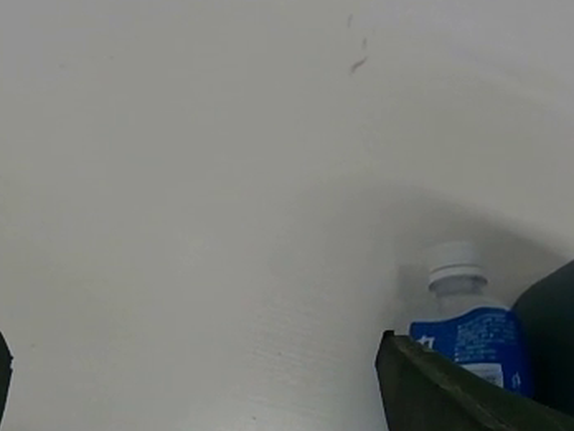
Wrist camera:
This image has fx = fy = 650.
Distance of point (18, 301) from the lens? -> approximately 334 millimeters
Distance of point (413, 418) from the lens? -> approximately 126 millimeters
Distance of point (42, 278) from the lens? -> approximately 343 millimeters
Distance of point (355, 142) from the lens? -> approximately 442 millimeters
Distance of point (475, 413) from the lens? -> approximately 96 millimeters
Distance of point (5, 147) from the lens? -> approximately 369 millimeters
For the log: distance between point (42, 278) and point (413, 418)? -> approximately 270 millimeters
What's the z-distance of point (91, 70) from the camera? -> approximately 408 millimeters
